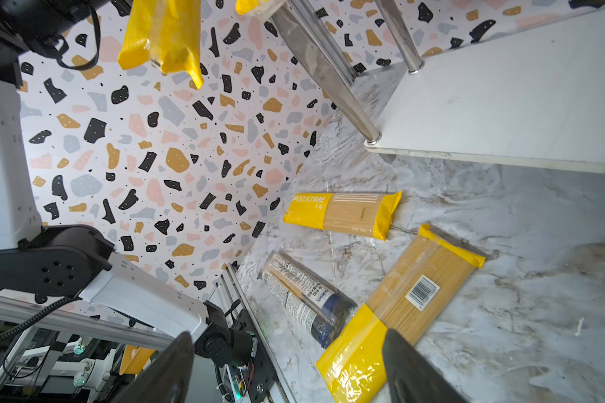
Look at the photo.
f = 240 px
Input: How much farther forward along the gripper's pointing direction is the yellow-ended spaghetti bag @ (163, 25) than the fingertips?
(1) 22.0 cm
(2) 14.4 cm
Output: 1
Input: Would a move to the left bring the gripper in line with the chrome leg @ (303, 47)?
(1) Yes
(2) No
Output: 2
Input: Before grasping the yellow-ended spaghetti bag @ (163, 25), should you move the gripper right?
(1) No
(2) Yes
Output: 1
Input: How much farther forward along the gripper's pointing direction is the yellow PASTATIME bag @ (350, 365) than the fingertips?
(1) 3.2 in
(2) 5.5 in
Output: 2
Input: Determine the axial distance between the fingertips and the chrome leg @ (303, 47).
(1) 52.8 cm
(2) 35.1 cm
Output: 2
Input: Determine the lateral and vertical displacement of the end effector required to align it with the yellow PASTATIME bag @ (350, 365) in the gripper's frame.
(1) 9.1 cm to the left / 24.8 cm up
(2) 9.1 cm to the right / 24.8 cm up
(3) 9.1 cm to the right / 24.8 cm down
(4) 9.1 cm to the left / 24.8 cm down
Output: 3
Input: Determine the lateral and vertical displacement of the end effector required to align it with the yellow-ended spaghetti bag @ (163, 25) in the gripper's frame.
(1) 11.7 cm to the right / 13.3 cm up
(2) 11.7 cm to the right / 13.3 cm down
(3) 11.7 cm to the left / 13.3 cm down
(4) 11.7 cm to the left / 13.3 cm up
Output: 4
